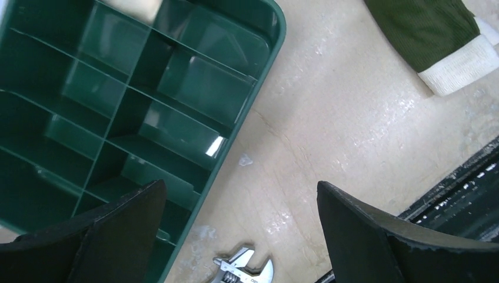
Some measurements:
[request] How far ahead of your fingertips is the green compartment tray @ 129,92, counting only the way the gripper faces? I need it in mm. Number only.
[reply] 126
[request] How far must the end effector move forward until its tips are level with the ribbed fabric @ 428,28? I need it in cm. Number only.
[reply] 18.1
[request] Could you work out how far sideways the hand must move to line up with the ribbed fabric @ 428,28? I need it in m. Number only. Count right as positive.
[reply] 0.189
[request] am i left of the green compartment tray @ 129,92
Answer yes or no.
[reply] no
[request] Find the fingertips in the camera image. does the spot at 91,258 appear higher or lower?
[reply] lower
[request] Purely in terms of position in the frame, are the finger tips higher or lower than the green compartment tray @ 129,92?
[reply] lower
